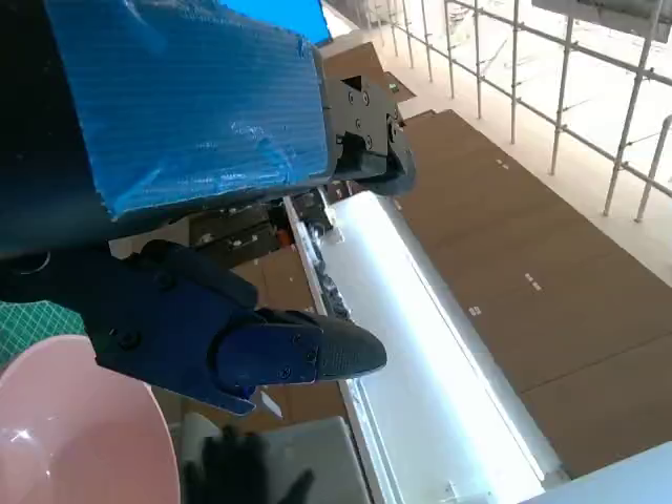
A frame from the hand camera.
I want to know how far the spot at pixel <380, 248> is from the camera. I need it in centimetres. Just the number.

292.4

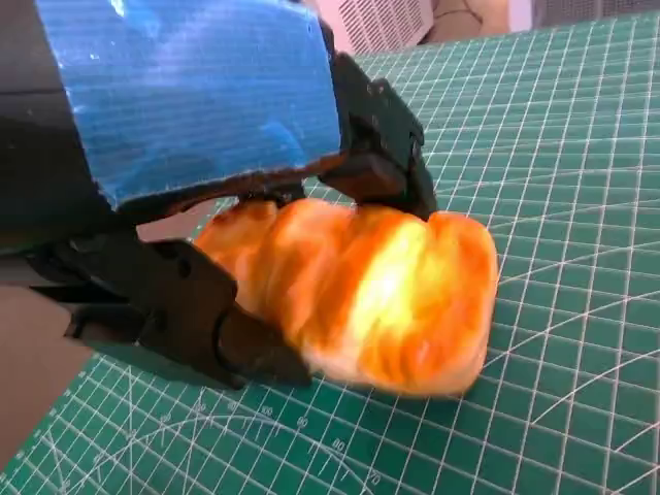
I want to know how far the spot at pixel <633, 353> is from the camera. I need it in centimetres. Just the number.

11.5

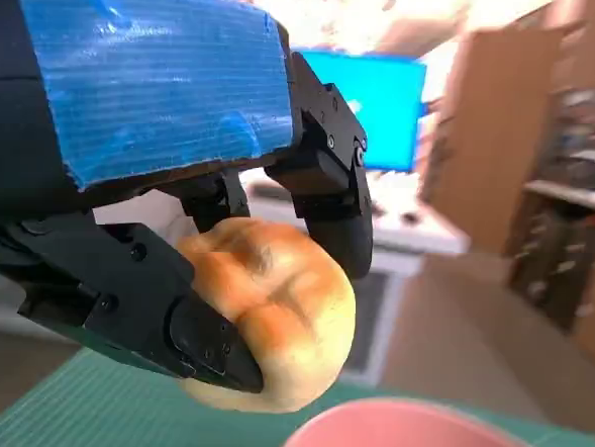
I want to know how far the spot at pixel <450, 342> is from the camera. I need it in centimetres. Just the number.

204.8

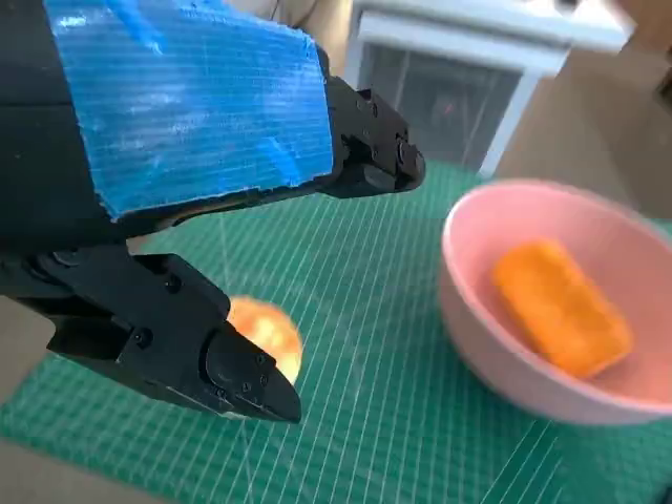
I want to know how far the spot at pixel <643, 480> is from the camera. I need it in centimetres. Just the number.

27.4

